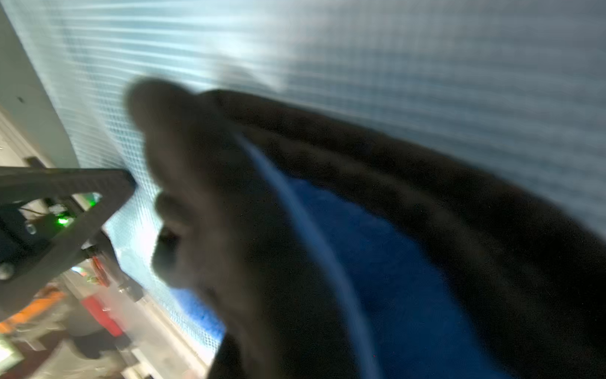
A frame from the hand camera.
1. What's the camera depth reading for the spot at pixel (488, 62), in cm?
4.5 centimeters.
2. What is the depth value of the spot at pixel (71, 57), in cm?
11.7 centimeters.
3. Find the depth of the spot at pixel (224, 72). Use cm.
7.3 centimeters.
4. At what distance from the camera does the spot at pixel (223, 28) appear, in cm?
6.6 centimeters.
